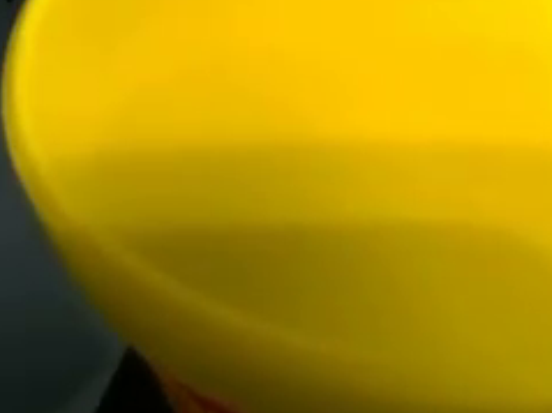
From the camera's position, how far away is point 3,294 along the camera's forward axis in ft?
0.93

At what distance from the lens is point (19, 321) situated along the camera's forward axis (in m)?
0.28

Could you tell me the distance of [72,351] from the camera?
26.7 cm

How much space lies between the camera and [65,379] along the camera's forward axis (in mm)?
261

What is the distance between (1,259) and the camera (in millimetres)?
295

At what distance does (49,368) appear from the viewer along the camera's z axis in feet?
0.86
